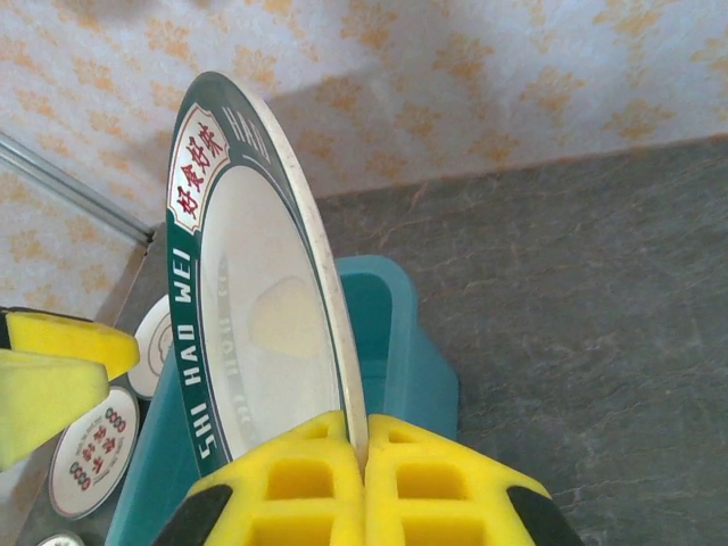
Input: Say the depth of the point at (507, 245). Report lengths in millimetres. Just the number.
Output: 488
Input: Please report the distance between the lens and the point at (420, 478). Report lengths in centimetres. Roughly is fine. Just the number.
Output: 7
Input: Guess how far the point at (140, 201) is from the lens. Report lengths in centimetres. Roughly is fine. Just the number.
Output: 80
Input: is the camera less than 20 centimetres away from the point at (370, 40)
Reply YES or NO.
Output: NO.
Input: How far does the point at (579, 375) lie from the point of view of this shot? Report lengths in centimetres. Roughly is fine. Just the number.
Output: 39
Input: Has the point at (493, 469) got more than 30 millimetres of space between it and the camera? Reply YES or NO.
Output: YES.
